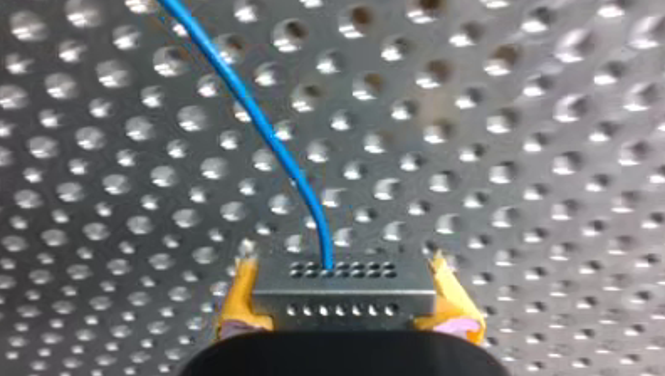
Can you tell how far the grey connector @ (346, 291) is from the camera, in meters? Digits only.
0.112
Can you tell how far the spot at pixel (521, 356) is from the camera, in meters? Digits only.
0.230
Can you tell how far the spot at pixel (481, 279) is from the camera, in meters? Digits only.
0.207
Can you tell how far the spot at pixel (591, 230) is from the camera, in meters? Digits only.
0.185
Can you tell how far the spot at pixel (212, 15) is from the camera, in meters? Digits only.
0.153
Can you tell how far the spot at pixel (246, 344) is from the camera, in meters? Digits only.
0.082
